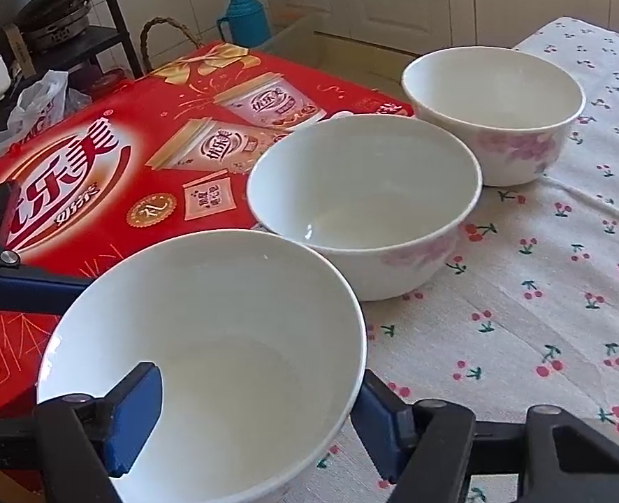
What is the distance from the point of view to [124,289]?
0.172m

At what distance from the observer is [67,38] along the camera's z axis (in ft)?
3.817

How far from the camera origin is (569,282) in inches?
9.49

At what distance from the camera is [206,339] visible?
0.180 meters

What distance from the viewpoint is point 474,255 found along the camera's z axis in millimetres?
264

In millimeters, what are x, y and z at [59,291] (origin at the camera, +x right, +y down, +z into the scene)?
(-88, 14, 169)

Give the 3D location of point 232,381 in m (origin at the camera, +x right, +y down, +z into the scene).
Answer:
(-0.026, 0.044, 0.171)

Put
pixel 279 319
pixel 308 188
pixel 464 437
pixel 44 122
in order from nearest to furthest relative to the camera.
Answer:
pixel 464 437, pixel 279 319, pixel 308 188, pixel 44 122

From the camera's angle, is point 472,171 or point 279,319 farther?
point 472,171

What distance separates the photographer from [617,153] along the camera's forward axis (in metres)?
0.306

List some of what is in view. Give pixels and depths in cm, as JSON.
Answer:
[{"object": "large red printed carton", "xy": [105, 169], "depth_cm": 43.9}]

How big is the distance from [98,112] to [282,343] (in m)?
0.452

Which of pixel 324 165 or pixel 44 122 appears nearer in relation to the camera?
pixel 324 165

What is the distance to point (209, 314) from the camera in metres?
0.180

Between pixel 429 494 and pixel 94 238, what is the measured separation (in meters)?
0.353

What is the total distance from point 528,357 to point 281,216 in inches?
5.35

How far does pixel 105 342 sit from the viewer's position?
0.539 feet

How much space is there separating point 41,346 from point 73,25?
116.6cm
